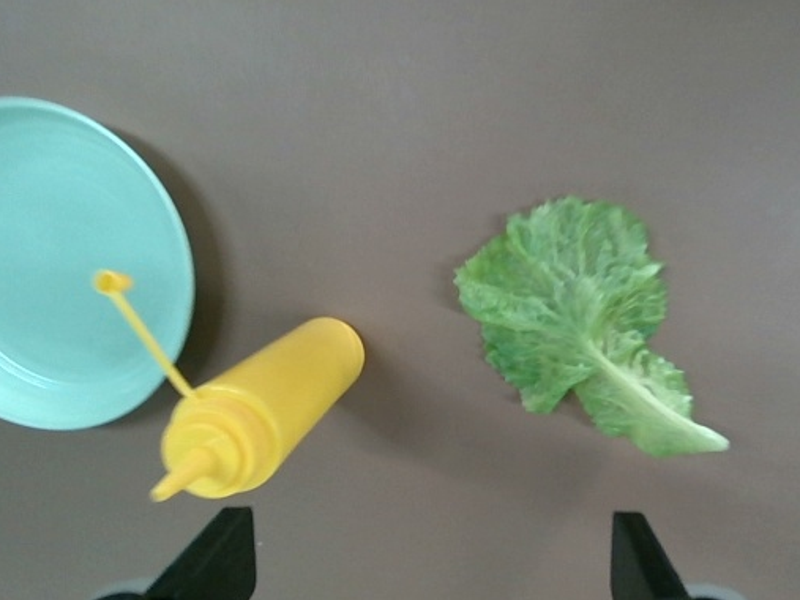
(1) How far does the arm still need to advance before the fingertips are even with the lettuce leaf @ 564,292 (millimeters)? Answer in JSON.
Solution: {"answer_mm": 189}
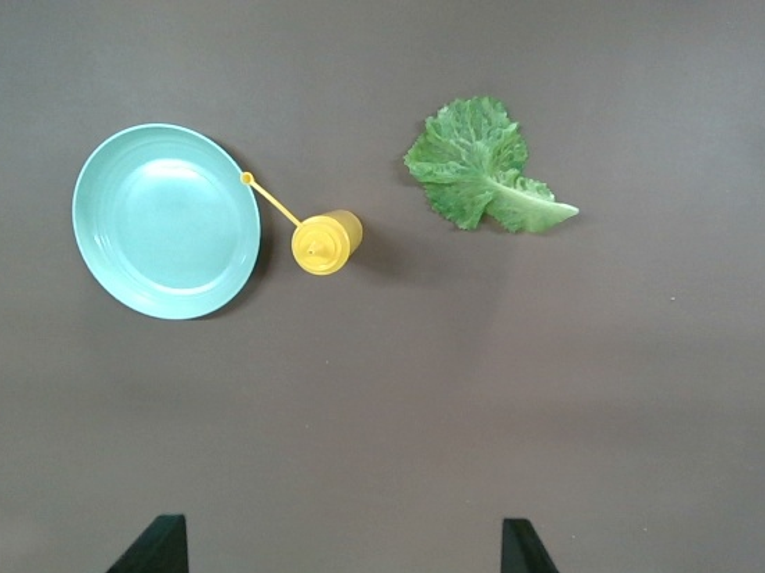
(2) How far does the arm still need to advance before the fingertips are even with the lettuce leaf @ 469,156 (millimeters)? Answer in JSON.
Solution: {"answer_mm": 387}
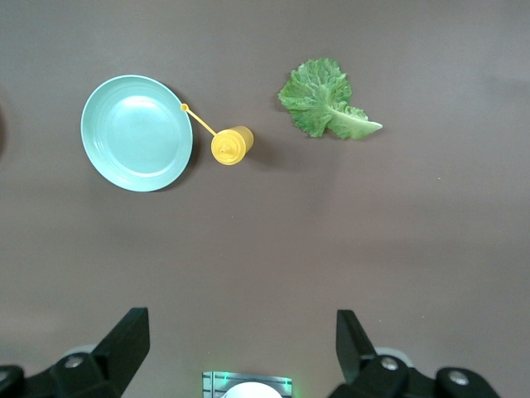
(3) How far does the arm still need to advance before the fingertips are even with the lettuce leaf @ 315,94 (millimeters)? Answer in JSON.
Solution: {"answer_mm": 388}
